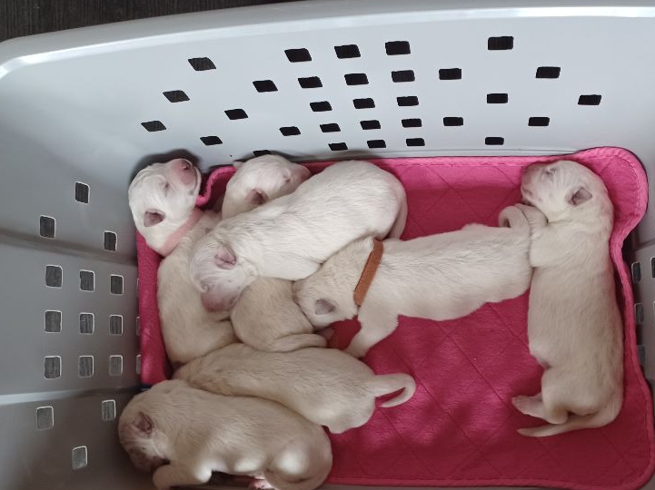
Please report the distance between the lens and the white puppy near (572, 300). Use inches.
27.8 in
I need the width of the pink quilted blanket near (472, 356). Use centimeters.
33.1 cm
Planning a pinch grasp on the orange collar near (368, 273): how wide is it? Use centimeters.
1.2 cm
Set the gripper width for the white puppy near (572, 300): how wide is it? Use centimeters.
7.7 cm
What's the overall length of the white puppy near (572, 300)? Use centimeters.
24.1 cm
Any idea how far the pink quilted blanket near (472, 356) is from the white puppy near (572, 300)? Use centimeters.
11.9 cm
